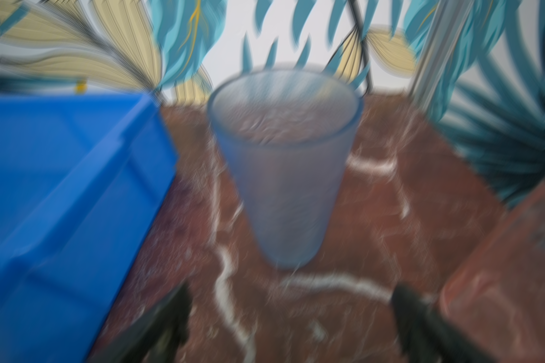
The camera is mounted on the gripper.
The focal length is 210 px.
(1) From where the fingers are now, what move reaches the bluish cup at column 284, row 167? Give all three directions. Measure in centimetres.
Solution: Left: 0.1 centimetres, then up: 4.8 centimetres, then forward: 2.4 centimetres.
